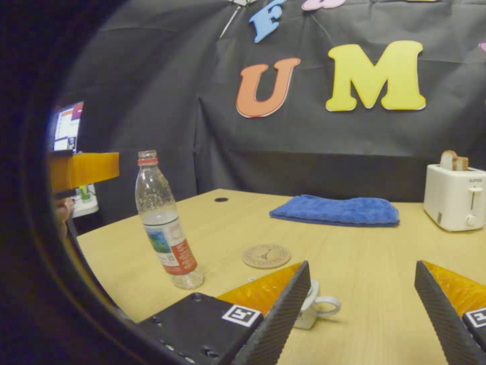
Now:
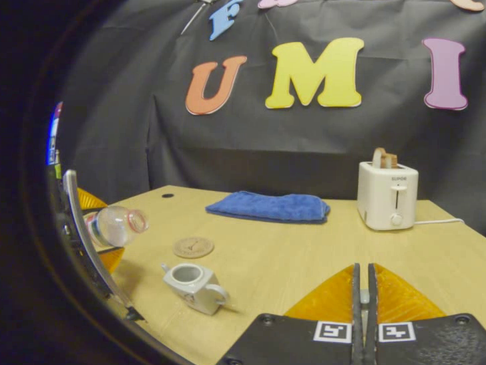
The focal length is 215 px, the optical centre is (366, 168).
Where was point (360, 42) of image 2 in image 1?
[419, 45]
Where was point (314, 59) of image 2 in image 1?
[373, 62]
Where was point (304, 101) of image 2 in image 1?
[367, 104]
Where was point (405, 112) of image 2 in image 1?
[468, 115]
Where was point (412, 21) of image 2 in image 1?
[463, 24]
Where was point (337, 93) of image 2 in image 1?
[401, 96]
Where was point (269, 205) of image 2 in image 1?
[338, 208]
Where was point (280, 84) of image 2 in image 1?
[340, 87]
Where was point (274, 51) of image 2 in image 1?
[330, 54]
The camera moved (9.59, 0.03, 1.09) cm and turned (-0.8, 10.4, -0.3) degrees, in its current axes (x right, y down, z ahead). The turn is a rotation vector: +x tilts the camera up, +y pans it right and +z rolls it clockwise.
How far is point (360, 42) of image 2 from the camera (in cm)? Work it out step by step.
In image 1: (419, 45)
Lens distortion: too large to triangulate
Depth ≈ 69.7 cm
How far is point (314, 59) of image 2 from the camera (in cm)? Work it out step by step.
In image 1: (373, 62)
Lens distortion: too large to triangulate
Depth ≈ 71.6 cm
